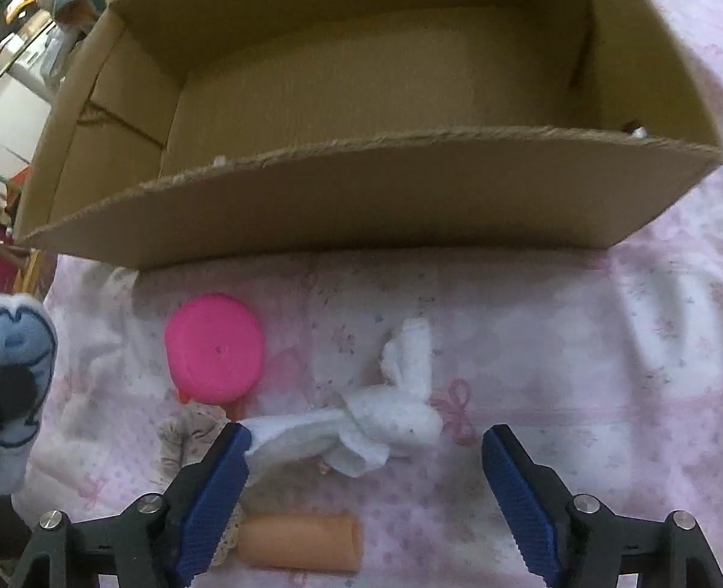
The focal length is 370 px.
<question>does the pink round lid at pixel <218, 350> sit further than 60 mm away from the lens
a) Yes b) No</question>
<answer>a) Yes</answer>
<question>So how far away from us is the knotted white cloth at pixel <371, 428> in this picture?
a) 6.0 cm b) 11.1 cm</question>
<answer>b) 11.1 cm</answer>
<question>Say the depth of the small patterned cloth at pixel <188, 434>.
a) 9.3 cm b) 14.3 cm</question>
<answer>b) 14.3 cm</answer>
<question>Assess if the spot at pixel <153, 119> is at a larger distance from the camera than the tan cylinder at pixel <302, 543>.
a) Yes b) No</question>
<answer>a) Yes</answer>
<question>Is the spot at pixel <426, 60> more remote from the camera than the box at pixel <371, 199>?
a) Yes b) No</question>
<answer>a) Yes</answer>
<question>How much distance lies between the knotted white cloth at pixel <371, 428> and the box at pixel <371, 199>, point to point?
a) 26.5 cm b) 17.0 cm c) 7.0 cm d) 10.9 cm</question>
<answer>c) 7.0 cm</answer>
